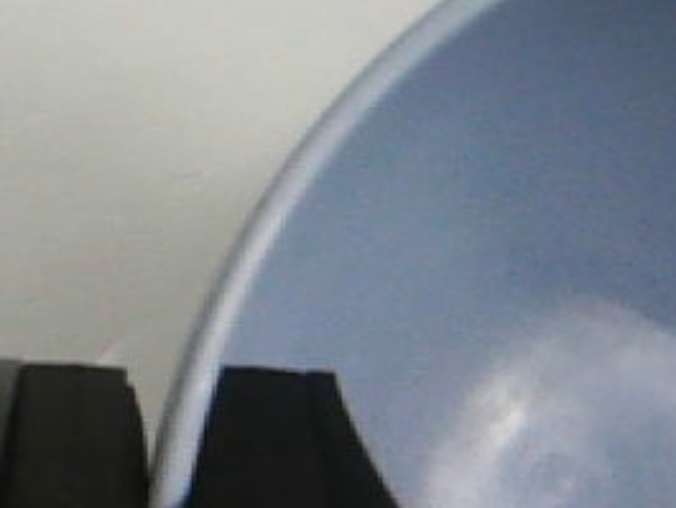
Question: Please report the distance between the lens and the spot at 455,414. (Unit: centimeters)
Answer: 16.6 centimetres

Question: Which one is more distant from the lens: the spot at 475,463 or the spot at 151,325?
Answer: The spot at 151,325

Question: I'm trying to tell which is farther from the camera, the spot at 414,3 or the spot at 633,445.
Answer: The spot at 414,3

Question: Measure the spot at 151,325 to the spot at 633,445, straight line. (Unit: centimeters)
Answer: 14.7 centimetres

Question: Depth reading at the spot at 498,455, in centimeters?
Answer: 16.9 centimetres

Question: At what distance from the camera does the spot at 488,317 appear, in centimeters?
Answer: 16.5 centimetres

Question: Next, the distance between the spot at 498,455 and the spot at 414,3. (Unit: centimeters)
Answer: 17.8 centimetres

